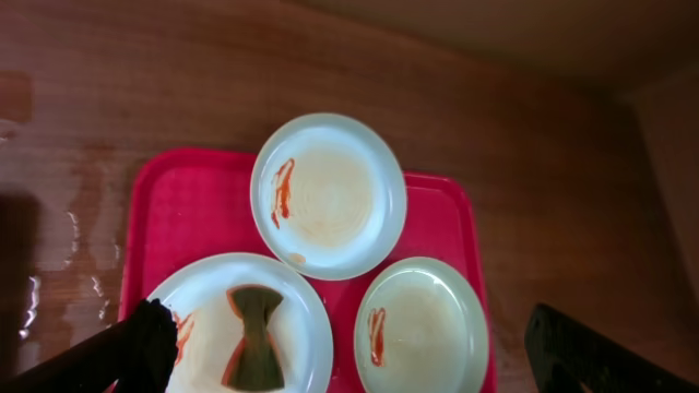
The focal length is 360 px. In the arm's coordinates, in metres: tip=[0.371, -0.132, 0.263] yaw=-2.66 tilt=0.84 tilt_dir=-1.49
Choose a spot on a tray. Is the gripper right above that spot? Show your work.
Tray: at (190, 224)
Spot straight below the gripper: (229, 310)
Offset right in the image ≈ -0.045 m
Offset up in the image ≈ 0.081 m
Image right, in the arm's axes = (cos(yaw), sin(yaw)) = (cos(-2.66), sin(-2.66)) = (-0.886, -0.463)
Image up, in the arm's axes = (-sin(yaw), cos(yaw)) = (0.463, -0.886)
Move = offset right × image right + offset up × image up = -0.045 × (-0.886, -0.463) + 0.081 × (0.463, -0.886) = (0.077, -0.051) m
Target = tip + move = (0.371, -0.132) + (0.077, -0.051) = (0.448, -0.183) m
Distance to move = √(0.077² + (-0.051)²) = 0.092 m
Lined up (within 0.02 m)? 0.092 ≥ 0.02, so no
